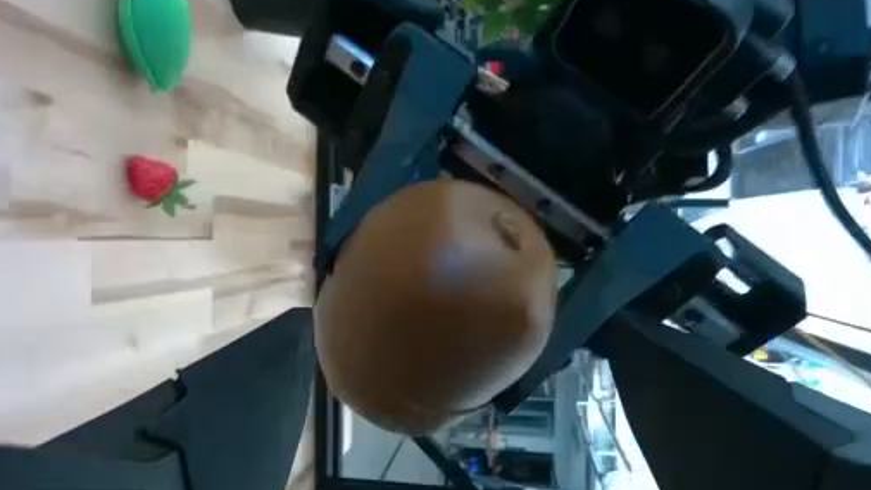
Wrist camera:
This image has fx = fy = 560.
Seen by the camera, which item is not farther right, the red strawberry at (154, 180) or the brown kiwi-like ball at (433, 313)?
Answer: The red strawberry
Would the red strawberry at (154, 180) survive a crop that discards the left half of the image?
Answer: No
